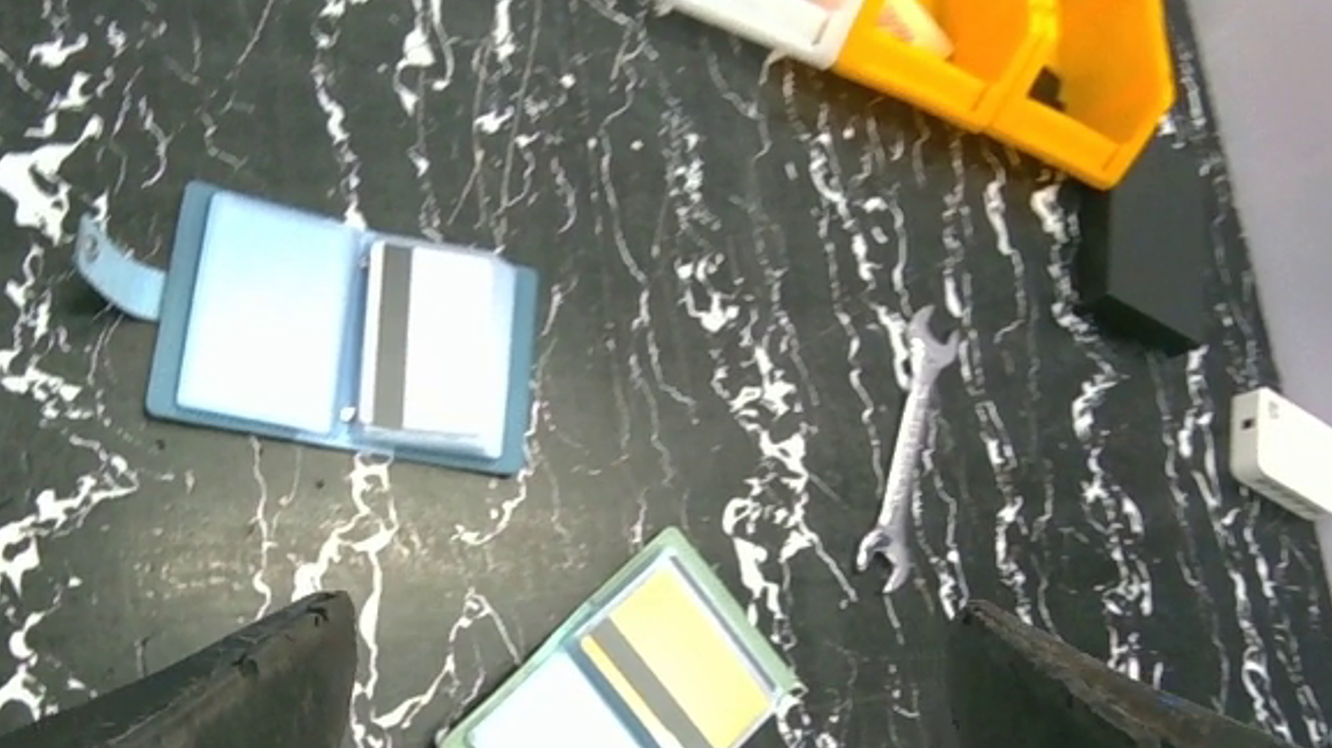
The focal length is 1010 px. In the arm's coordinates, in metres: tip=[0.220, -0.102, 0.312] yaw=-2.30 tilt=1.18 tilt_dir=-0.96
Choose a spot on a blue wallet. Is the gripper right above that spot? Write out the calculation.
Blue wallet: pixel (344, 334)
Spot straight below the gripper: (304, 698)
Gap right in the image ≈ 0.002 m
Gap up in the image ≈ 0.156 m
Image right, in the arm's axes = (cos(yaw), sin(yaw)) = (cos(-2.30), sin(-2.30)) = (-0.666, -0.746)
Image up, in the arm's axes = (-sin(yaw), cos(yaw)) = (0.746, -0.666)
Move = gap right * image right + gap up * image up = 0.002 * (-0.666, -0.746) + 0.156 * (0.746, -0.666) = (0.115, -0.105) m
Goal = tip + move = (0.220, -0.102) + (0.115, -0.105) = (0.335, -0.207) m
Distance to move = sqrt(0.115^2 + (-0.105)^2) = 0.156 m
Lined up (within 0.02 m)? 0.156 >= 0.02, so no
